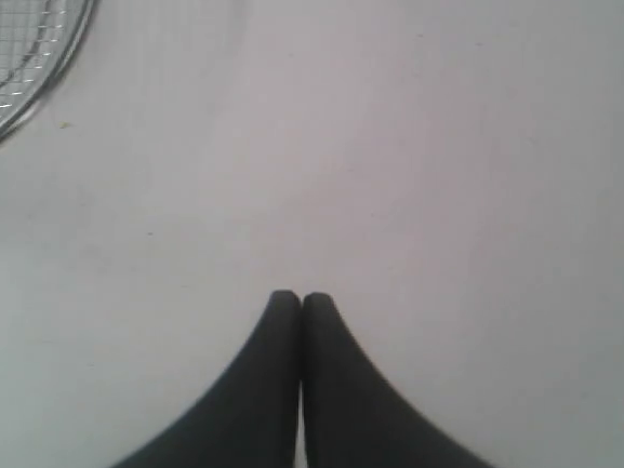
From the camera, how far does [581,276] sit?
0.789 feet

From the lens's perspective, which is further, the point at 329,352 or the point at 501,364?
the point at 501,364

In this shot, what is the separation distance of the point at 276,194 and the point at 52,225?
102mm

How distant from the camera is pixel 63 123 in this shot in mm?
239

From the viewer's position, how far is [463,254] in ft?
0.787

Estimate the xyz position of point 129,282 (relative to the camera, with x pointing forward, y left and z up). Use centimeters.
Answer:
(23.9, 8.2, -2.2)

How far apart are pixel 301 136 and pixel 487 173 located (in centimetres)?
8.5

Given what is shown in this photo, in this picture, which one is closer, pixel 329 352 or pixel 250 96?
pixel 329 352

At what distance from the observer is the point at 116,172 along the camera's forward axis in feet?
0.786

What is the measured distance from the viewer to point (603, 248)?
0.241m

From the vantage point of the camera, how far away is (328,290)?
23.9cm

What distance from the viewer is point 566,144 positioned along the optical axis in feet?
0.789

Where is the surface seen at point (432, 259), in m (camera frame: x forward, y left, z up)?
(0.240, -0.053, -0.011)

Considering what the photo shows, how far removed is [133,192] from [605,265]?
21.2 centimetres

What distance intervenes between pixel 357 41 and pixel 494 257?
115 millimetres

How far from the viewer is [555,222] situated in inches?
9.47

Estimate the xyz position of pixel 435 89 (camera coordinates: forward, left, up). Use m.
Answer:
(0.240, -0.056, 0.066)

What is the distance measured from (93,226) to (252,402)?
0.188 meters

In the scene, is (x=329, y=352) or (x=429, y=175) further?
(x=429, y=175)

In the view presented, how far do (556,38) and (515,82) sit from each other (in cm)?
2.7

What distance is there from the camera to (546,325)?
9.46 inches
